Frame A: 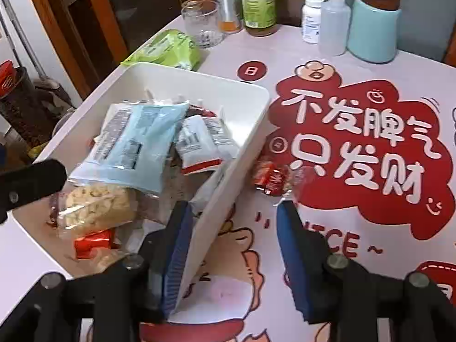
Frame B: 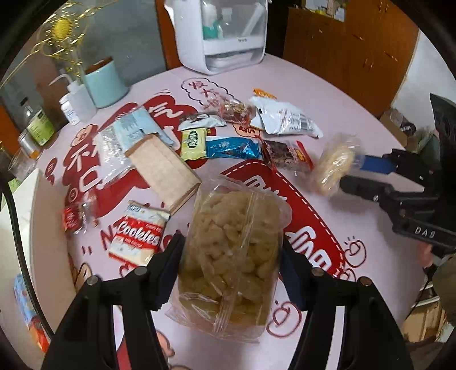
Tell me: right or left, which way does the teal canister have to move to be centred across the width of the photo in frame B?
right
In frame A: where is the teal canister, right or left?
right
